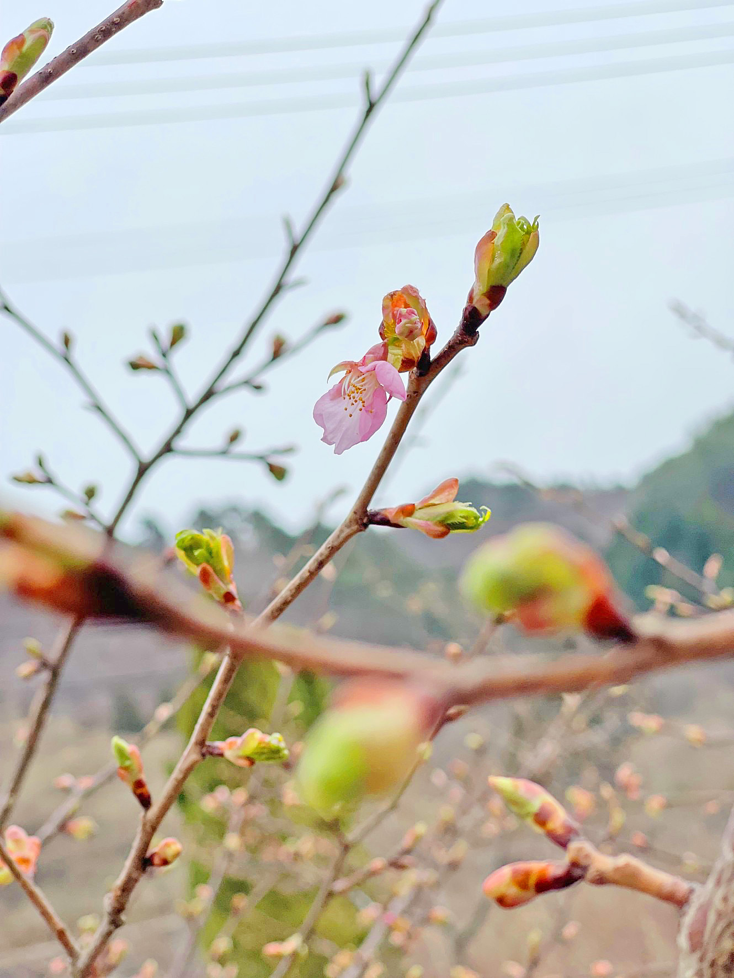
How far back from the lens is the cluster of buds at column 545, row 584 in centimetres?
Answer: 7.4 centimetres
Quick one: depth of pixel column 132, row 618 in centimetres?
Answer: 5.8 centimetres
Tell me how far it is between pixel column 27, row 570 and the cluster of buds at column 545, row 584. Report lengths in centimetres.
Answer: 4.0 centimetres
